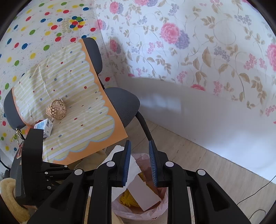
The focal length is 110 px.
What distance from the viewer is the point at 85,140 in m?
0.272

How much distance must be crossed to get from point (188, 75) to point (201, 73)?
6.8 centimetres

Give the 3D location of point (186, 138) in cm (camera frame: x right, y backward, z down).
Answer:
(35.3, -71.8, 15.8)

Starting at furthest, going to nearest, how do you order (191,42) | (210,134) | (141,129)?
(141,129) → (210,134) → (191,42)

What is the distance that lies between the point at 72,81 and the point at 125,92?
1.068 feet

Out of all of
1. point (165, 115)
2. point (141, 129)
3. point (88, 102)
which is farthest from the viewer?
point (141, 129)

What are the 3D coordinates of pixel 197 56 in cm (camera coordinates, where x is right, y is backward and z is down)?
(25.0, -35.0, -26.1)

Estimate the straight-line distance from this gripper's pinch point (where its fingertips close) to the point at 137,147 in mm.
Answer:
682

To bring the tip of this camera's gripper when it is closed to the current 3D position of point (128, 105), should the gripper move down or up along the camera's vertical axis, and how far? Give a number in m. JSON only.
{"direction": "up", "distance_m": 0.076}

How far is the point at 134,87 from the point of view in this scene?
0.817 meters

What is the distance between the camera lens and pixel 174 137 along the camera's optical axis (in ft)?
2.528

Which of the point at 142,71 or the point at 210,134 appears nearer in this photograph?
the point at 210,134

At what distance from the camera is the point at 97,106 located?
1.305ft

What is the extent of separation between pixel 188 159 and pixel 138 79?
0.653m

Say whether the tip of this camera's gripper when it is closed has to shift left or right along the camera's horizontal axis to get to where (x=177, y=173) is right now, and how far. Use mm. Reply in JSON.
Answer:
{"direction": "right", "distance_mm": 26}

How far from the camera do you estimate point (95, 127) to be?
297 mm

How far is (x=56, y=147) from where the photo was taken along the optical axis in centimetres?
25.8

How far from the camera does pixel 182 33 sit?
0.324 m

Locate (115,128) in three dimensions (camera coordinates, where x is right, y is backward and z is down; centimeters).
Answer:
(-6.5, -29.5, 3.1)

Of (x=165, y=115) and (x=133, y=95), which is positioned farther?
(x=165, y=115)

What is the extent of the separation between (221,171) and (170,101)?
0.578m

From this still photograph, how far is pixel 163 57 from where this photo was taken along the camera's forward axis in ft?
1.576

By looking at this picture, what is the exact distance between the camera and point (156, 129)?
870mm

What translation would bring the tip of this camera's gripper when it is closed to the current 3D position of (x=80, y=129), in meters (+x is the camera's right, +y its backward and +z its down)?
(-0.194, -0.178, 0.003)

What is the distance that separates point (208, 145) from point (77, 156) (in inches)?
28.54

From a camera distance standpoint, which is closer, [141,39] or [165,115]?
[141,39]

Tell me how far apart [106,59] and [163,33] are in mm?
615
